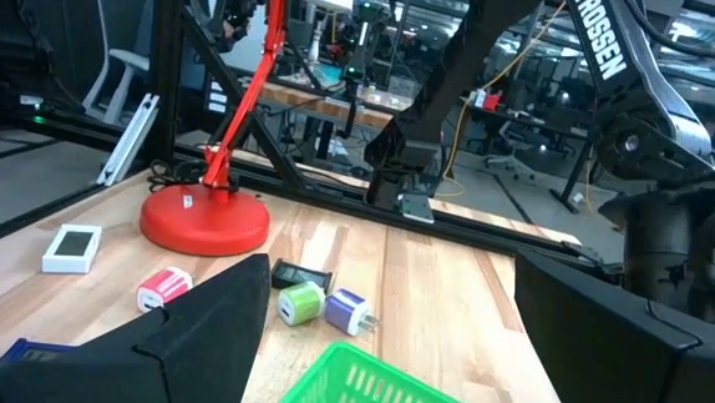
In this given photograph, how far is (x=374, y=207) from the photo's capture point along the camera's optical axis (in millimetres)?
641

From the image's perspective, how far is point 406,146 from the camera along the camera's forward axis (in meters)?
0.57

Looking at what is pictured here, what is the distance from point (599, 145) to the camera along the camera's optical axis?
12.62 inches

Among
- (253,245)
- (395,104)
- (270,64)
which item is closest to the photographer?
(253,245)

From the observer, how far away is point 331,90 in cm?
173.2

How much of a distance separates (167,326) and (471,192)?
3.79m

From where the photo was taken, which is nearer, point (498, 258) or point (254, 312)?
point (254, 312)

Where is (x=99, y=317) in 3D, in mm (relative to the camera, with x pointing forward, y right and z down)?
(327, -208, 93)

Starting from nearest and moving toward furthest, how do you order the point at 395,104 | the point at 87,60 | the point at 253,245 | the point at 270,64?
1. the point at 253,245
2. the point at 270,64
3. the point at 395,104
4. the point at 87,60

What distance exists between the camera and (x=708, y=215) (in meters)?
0.27

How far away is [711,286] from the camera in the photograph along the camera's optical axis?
0.25 m

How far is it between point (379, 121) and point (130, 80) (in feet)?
3.85

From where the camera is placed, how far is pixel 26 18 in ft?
1.99

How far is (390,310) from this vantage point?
43.3 centimetres

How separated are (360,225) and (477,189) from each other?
3.44 meters

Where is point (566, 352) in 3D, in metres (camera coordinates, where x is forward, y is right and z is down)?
(0.083, 0.044, 0.032)

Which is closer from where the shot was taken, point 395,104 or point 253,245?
point 253,245

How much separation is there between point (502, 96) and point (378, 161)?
409.5cm

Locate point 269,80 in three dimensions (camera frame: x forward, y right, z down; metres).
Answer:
(1.707, -0.367, -0.506)

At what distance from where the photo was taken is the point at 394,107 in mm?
1756

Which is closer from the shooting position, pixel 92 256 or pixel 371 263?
pixel 92 256

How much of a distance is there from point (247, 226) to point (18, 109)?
0.47 metres

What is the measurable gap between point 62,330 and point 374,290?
11.27 inches
